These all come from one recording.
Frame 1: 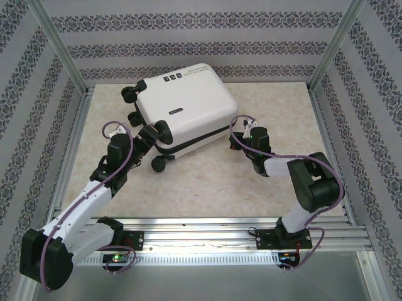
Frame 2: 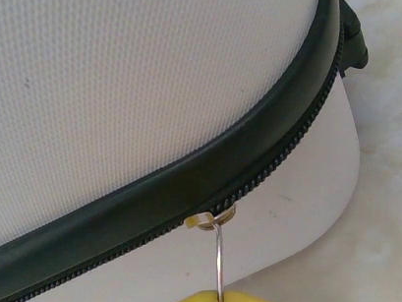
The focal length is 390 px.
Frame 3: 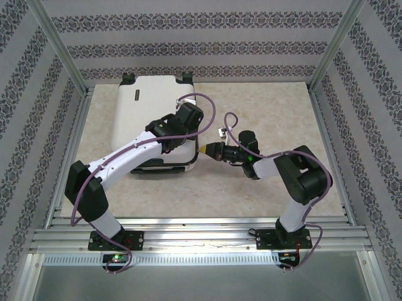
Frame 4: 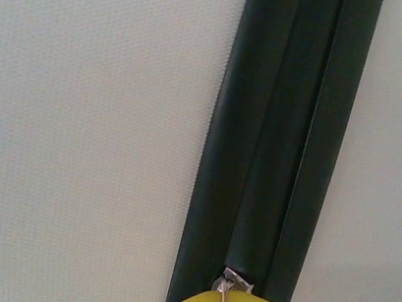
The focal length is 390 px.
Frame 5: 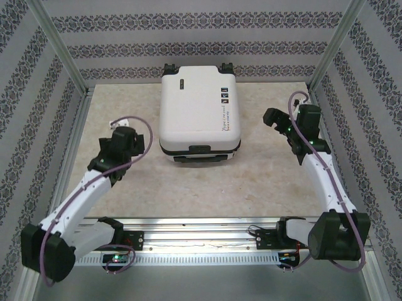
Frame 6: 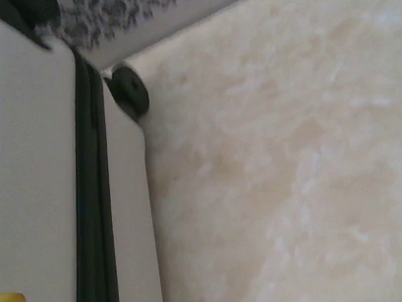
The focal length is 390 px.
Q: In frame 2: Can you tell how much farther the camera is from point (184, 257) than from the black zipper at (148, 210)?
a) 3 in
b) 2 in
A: b
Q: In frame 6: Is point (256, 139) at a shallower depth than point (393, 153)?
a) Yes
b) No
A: b
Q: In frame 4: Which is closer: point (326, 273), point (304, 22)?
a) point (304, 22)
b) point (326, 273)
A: a
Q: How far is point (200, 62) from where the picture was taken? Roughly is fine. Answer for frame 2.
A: 3 in
